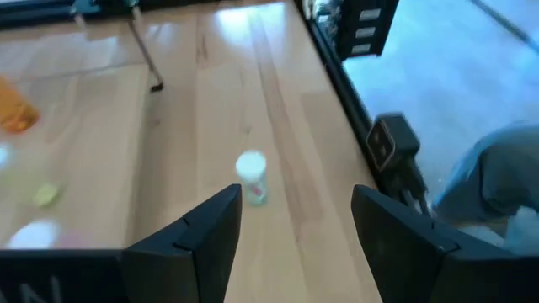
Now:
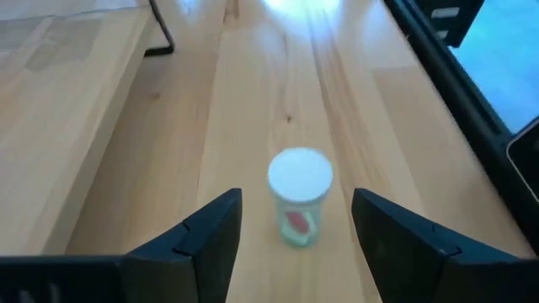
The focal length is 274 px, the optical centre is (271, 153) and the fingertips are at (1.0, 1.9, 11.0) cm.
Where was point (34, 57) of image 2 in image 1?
[76, 107]
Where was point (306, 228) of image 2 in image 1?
[260, 193]
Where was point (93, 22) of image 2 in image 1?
[110, 77]
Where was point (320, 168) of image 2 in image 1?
[266, 160]
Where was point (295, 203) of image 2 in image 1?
[252, 179]
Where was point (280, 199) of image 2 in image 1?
[244, 177]
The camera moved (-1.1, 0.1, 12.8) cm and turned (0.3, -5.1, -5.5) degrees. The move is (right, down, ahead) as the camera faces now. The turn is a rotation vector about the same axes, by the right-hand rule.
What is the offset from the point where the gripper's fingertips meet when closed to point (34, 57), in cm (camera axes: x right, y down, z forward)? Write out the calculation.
In image 1: (76, 107)
Lens distortion: small
Corrected for the turn = (76, 107) rotated by (-0.3, 5.1, 5.5) degrees = (116, 95)
Parallax in x = 116 - 34 = 82 px
Pixels from centre = 116 - 271 = -155 px
Depth = (focal length · move right - pixels from centre · move ahead) / parallax = (274 · (-1.1) - (-155) · 12.8) / 82 = (-301.4 - (-1984)) / 82 = 1682.6 / 82 = 20.5 cm
Right of the camera ≈ -18.1 cm
Down from the camera ≈ -7.3 cm
From the fingertips = (right, down, depth) - fingertips = (-18.1, -7.3, 20.5) - (1.0, 1.9, 11.0) = (-19.1, -9.2, 9.5) cm
Would the fingertips close on that exact spot? no
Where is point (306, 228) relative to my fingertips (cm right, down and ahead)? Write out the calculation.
In image 1: (260, 193)
Lens distortion: small
Corrected for the turn = (260, 193) rotated by (-0.3, 5.1, 5.5) degrees = (281, 194)
Parallax in y = 194 - 228 = -34 px
Pixels from centre = 194 - 153 = 41 px
Depth = (focal length · move down - pixels from centre · move ahead) / parallax = (274 · 0.1 - 41 · 12.8) / (-34) = (27.4 - 524.8) / (-34) = -497.4 / (-34) = 14.6 cm
Right of the camera = (x - centre x) · depth / focal length = (306 - 271) · 14.6 / 274 = 1.9 cm
Down from the camera = (y - centre y) · depth / focal length = (228 - 153) · 14.6 / 274 = 4.0 cm
From the fingertips = (right, down, depth) - fingertips = (1.9, 4.0, 14.6) - (1.0, 1.9, 11.0) = (0.9, 2.1, 3.6) cm
Would the fingertips close on that exact spot? no
